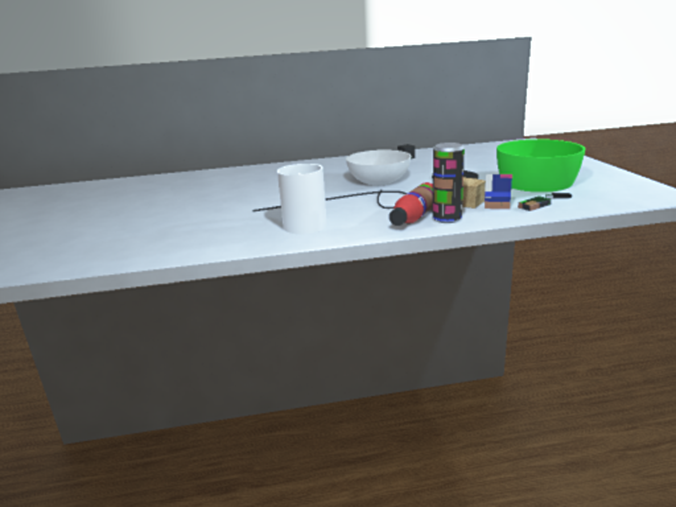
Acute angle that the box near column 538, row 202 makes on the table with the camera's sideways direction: 31 degrees
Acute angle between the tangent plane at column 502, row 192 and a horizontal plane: 72 degrees
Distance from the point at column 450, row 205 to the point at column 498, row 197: 12.6 centimeters
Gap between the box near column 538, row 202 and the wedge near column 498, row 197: 1.4 centimeters
